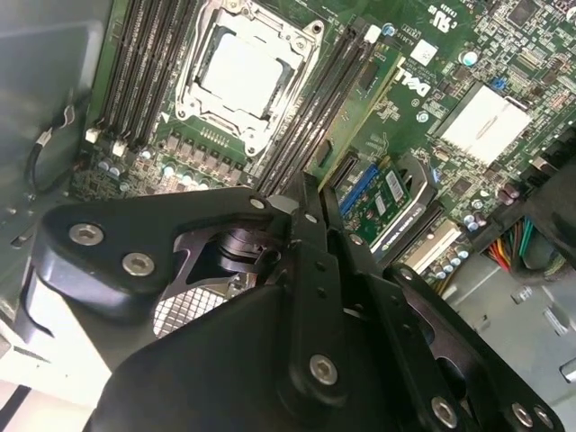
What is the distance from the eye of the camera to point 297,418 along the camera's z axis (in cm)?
6.1

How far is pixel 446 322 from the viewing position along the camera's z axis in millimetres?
106

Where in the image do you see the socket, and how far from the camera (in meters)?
[243, 73], 0.232 meters

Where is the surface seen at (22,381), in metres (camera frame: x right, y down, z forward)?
(-0.371, 0.235, 0.495)

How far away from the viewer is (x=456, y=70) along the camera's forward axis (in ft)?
0.75

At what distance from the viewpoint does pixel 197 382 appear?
0.06 metres

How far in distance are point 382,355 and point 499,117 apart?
215 millimetres

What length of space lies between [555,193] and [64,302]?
10.77 inches

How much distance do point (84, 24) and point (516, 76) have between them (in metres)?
0.27

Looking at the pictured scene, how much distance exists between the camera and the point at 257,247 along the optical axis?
0.12 meters

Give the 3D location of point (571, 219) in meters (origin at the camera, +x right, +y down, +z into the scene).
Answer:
(0.172, 0.004, 0.214)

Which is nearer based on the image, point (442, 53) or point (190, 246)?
point (190, 246)

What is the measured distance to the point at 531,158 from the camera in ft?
0.85

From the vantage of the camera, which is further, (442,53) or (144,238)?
(442,53)

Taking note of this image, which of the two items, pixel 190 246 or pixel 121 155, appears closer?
pixel 190 246

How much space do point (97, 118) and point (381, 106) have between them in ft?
0.67

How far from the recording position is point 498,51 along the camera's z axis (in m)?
0.22

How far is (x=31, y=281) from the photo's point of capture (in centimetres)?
7.4
